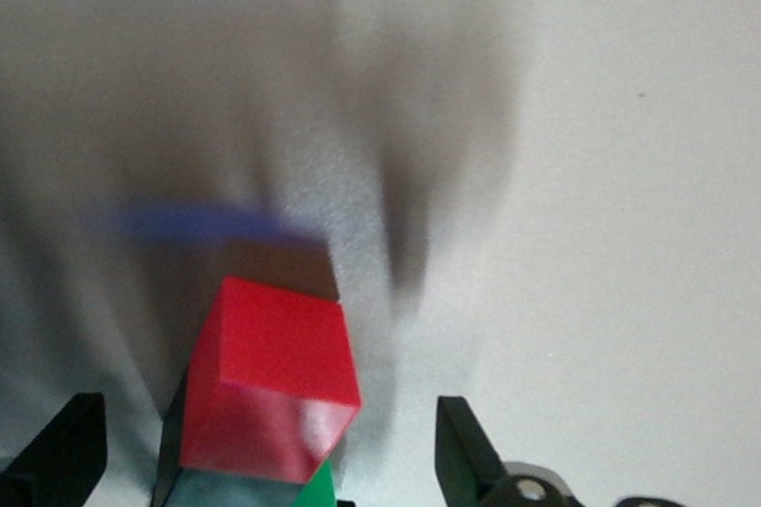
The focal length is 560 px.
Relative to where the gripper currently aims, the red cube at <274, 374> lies 3 millimeters to the right and 32 millimeters up.
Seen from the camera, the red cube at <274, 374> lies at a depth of 122 millimeters.
